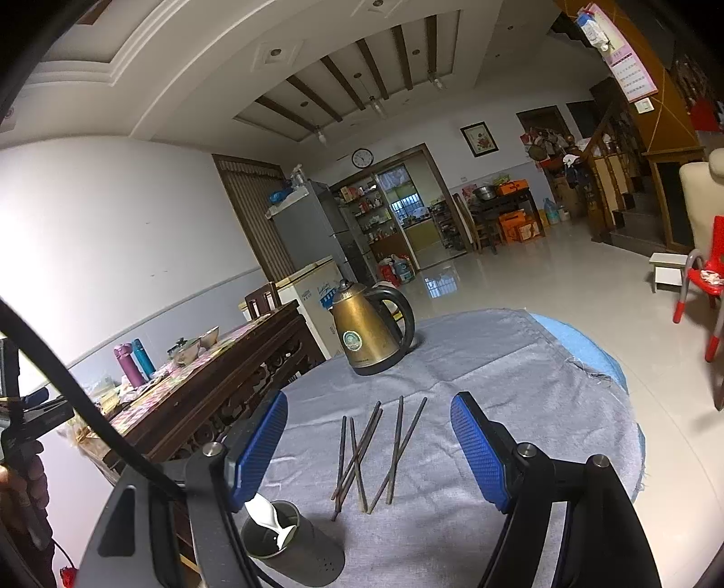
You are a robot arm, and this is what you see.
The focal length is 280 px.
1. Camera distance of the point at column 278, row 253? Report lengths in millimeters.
3049 mm
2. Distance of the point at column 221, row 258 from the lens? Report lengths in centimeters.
219.1 cm
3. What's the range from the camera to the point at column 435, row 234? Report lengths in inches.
191.4 in
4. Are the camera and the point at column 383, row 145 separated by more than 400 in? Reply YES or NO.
NO
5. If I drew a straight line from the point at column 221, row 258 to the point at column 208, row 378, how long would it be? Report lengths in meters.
1.881 m
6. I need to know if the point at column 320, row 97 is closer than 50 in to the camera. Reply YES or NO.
NO
